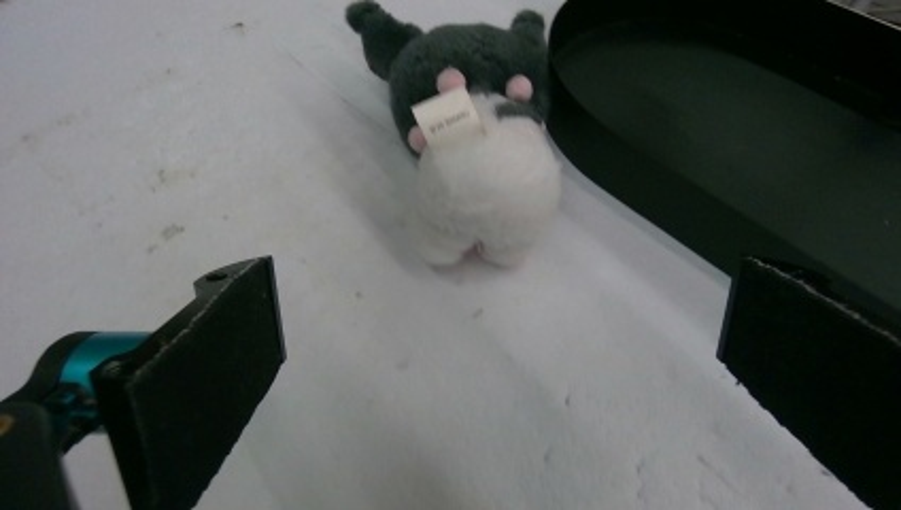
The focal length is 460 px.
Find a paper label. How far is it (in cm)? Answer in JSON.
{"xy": [445, 113], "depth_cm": 13.9}
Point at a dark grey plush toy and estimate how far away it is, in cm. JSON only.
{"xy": [491, 58], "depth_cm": 16.7}
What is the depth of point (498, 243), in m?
0.16
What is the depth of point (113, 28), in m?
0.26
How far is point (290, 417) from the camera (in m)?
0.15
